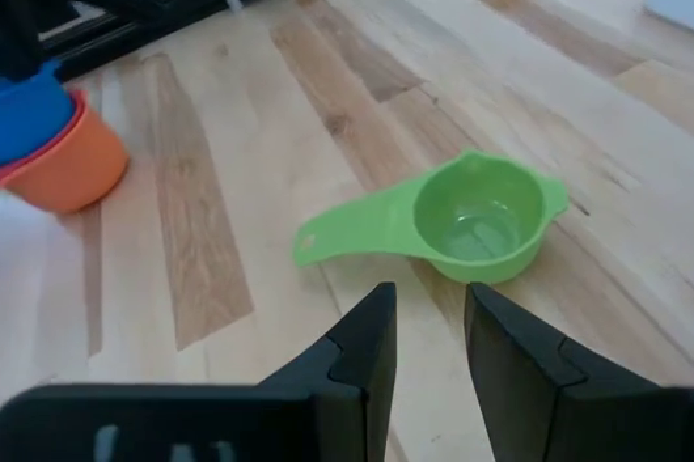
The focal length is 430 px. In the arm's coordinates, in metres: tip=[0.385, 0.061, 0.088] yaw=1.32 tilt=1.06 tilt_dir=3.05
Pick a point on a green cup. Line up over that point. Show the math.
Green cup: at (462, 217)
Going straight down, the gripper lands at: (479, 409)
Offset right in the picture ≈ 0.004 m
Offset up in the picture ≈ 0.096 m
Picture right, in the arm's axes = (cos(yaw), sin(yaw)) = (cos(1.32), sin(1.32)) = (0.248, 0.969)
Picture up, in the arm's axes = (-sin(yaw), cos(yaw)) = (-0.969, 0.248)
Move = offset right × picture right + offset up × picture up = 0.004 × (0.248, 0.969) + 0.096 × (-0.969, 0.248) = (-0.092, 0.028) m
Goal = tip + move = (0.385, 0.061) + (-0.092, 0.028) = (0.293, 0.089) m
Distance to move = √((-0.092)² + 0.028²) = 0.096 m
Already lined up (within 0.02 m)? 0.096 ≥ 0.02, so no
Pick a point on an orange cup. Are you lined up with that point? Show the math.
Orange cup: at (73, 174)
Going straight down, the gripper lands at: (479, 409)
Offset right in the picture ≈ -0.262 m
Offset up in the picture ≈ 0.165 m
Picture right, in the arm's axes = (cos(yaw), sin(yaw)) = (cos(1.32), sin(1.32)) = (0.248, 0.969)
Picture up, in the arm's axes = (-sin(yaw), cos(yaw)) = (-0.969, 0.248)
Move = offset right × picture right + offset up × picture up = -0.262 × (0.248, 0.969) + 0.165 × (-0.969, 0.248) = (-0.225, -0.213) m
Goal = tip + move = (0.385, 0.061) + (-0.225, -0.213) = (0.160, -0.152) m
Distance to move = √((-0.225)² + (-0.213)²) = 0.310 m
Lined up (within 0.02 m)? 0.310 ≥ 0.02, so no
